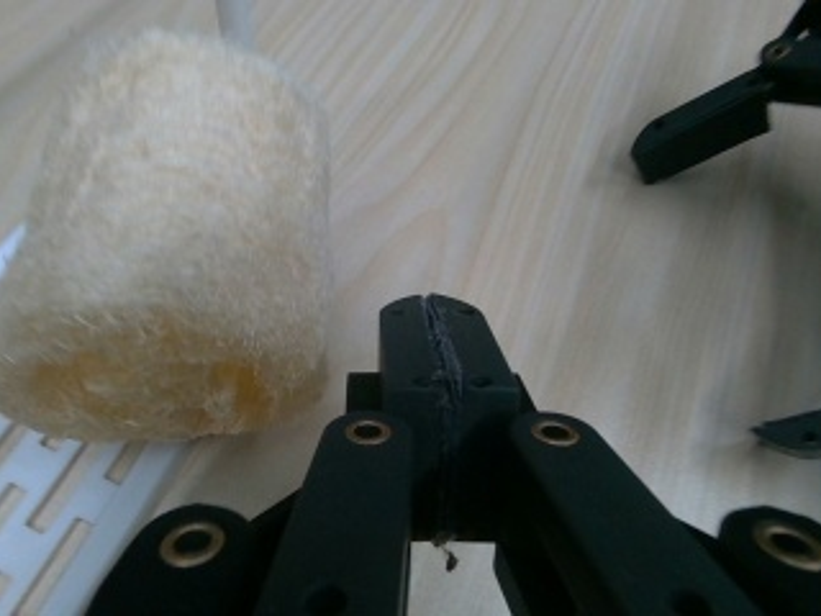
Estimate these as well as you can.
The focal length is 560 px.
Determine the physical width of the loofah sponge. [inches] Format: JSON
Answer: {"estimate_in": 2.1}
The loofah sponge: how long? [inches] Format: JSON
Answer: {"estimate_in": 3.2}
